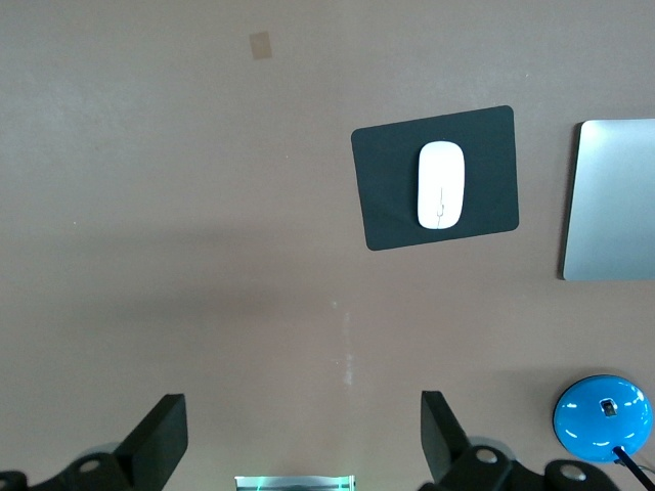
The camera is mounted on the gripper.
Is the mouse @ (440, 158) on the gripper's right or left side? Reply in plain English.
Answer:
For alignment with the mouse @ (440, 158), the direction of travel is right.
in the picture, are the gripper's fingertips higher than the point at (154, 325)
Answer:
No.
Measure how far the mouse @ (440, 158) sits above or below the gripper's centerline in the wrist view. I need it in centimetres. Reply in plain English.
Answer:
In the wrist camera image, the vertical offset of the mouse @ (440, 158) from the gripper's pointing line is 14.8 cm up.
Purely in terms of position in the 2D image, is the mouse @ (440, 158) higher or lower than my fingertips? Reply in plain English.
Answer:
In the 2D image, the mouse @ (440, 158) appears higher than the fingertips.
